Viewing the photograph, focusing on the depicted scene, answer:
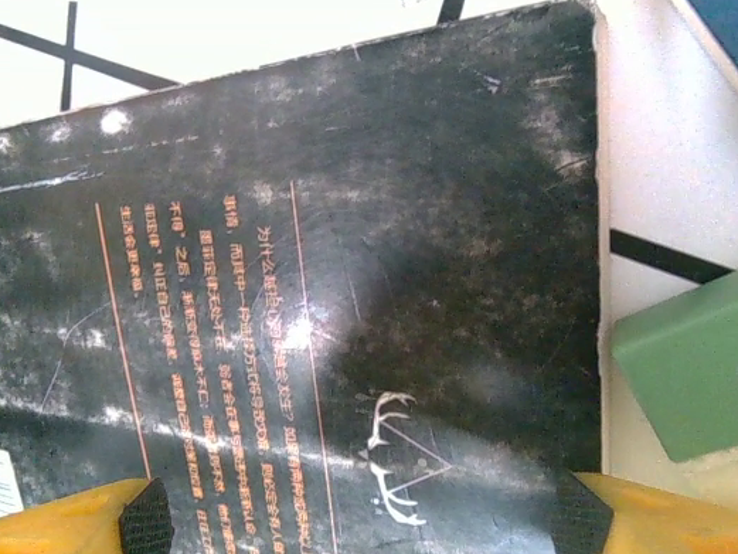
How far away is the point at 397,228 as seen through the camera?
0.338ft

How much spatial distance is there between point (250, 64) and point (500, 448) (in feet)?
0.31

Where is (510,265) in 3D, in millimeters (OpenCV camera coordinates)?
(24, -2, 97)

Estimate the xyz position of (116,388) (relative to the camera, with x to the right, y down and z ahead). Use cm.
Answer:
(-6.5, 2.9, 14.0)

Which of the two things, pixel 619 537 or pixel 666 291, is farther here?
pixel 666 291

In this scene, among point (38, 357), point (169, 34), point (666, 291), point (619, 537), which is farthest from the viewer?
point (38, 357)

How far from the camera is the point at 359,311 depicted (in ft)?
0.36

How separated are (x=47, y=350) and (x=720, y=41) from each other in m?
0.16

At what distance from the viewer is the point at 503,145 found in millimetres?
93

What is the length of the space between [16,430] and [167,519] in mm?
101

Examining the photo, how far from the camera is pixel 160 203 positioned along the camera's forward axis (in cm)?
12.2

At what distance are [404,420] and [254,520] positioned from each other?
5.0 centimetres

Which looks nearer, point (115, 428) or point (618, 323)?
point (618, 323)

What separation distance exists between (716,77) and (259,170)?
0.08 m

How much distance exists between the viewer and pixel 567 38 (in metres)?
0.09

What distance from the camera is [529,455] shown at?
10.2 centimetres

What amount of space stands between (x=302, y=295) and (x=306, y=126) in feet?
0.11

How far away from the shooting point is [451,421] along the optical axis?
106 millimetres

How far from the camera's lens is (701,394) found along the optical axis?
0.08 m

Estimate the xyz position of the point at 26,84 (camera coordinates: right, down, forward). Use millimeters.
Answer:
(-96, -54, 155)

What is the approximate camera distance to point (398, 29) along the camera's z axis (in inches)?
4.17

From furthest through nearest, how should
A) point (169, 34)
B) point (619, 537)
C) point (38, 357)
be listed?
point (38, 357), point (169, 34), point (619, 537)

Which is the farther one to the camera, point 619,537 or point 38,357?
point 38,357
